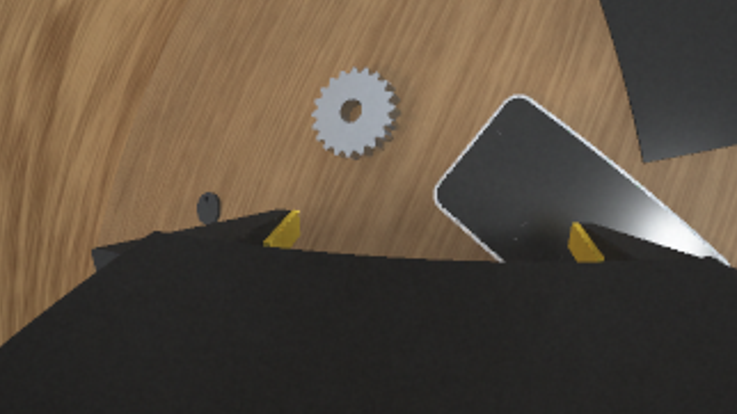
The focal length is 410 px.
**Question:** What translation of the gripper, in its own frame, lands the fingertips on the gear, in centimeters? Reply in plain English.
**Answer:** Looks like 5.2 cm to the left, 2.9 cm up and 9.0 cm forward.

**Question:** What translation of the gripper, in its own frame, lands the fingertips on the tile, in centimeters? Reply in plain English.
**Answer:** Looks like 13.1 cm to the right, 5.9 cm up and 5.9 cm forward.

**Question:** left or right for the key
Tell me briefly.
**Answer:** Left, no doubt.

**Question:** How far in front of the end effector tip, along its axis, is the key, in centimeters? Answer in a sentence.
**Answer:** It's 9.7 cm.

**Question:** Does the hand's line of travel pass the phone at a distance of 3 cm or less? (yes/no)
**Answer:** no

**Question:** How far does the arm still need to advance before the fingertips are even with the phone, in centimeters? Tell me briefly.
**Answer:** 4.8 cm.

